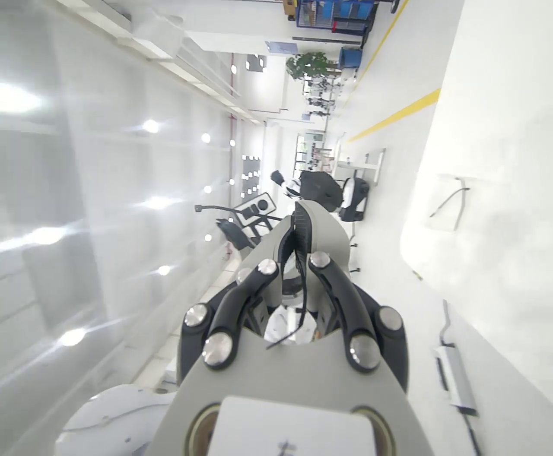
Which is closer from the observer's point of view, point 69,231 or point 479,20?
point 479,20

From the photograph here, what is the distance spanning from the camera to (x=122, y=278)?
4133mm

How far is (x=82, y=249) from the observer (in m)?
3.530

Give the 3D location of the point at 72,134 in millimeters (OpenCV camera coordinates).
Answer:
(-3963, -1419, 3453)

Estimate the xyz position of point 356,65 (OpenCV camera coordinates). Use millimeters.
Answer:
(1631, -3786, 4932)

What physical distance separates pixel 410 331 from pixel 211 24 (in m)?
7.183

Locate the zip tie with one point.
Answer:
[304,296]

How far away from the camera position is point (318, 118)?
292.88 inches

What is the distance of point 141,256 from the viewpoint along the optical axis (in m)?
4.507

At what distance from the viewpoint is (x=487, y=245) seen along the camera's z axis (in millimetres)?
259

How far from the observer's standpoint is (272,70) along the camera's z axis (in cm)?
726.5

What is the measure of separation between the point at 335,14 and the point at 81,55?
5.204 meters

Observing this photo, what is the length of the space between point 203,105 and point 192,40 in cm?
157.2

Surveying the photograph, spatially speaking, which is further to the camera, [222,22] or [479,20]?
[222,22]

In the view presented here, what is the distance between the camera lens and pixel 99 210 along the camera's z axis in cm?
375.4

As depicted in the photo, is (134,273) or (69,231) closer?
(69,231)

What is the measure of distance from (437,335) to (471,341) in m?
0.247

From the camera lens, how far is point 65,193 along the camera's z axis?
330.9cm
